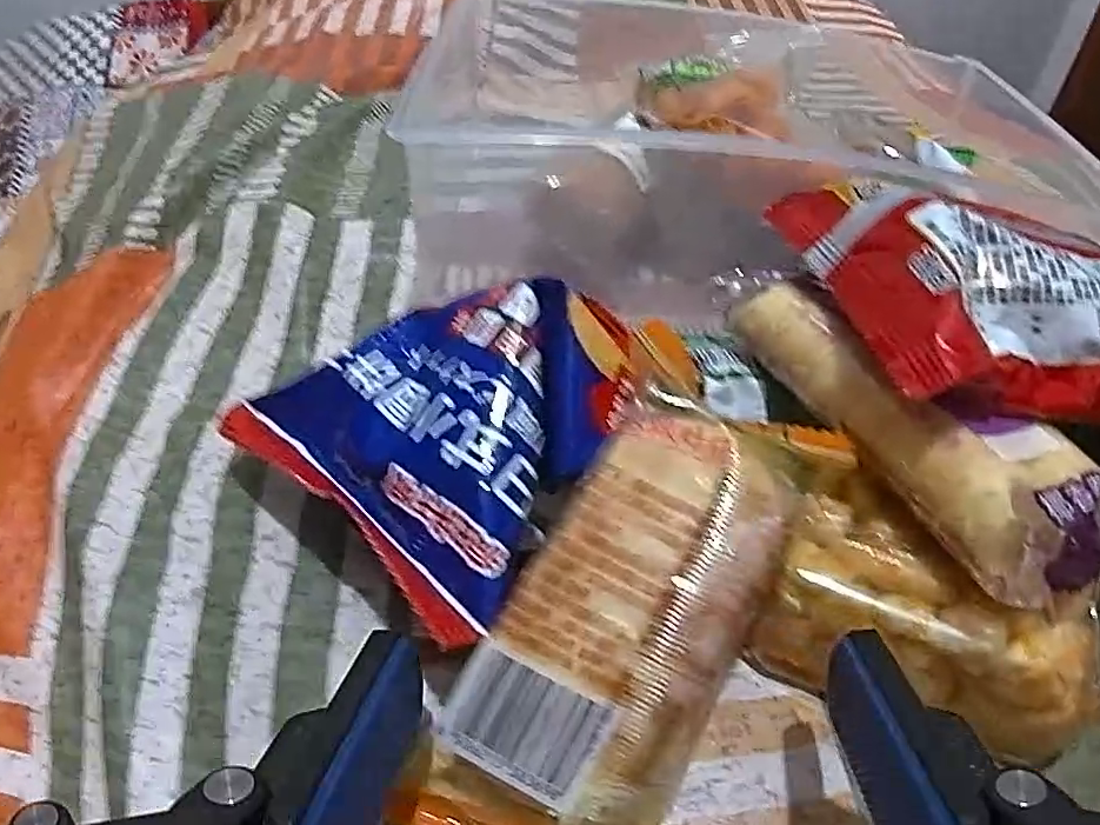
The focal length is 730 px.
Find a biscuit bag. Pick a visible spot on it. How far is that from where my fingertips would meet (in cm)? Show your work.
Where the fingertips would meet: pixel (629, 644), depth: about 13.1 cm
Biscuit bag: pixel (571, 723), depth: about 11.1 cm
Ahead = object depth - fingertip depth = 11.1 - 13.1 = -2.0 cm
Right of the fingertips: about -0.9 cm
Down from the fingertips: about 0.8 cm
Distance = sqrt(ahead^2 + right^2 + down^2) = sqrt((-2.0)^2 + (-0.9)^2 + 0.8^2) = 2.3 cm
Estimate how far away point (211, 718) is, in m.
0.13
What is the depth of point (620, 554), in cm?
12.0
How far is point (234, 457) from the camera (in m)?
0.17
